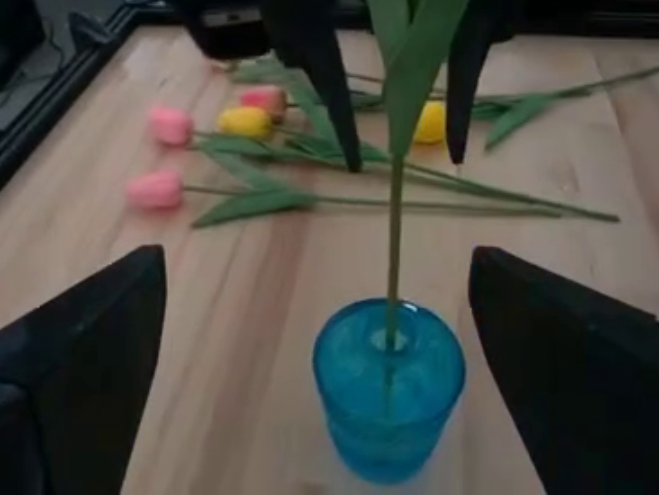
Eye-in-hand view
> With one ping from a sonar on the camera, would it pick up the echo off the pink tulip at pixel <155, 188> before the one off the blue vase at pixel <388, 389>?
no
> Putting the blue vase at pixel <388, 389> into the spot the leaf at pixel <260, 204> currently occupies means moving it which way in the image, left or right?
left
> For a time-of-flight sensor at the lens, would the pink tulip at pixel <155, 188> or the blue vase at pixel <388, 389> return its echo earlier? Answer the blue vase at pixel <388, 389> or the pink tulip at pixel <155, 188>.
the blue vase
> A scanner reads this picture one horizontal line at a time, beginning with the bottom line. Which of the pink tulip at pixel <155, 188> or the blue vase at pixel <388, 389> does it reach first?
the blue vase
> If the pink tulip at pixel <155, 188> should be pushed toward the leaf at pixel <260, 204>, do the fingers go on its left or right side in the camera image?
left
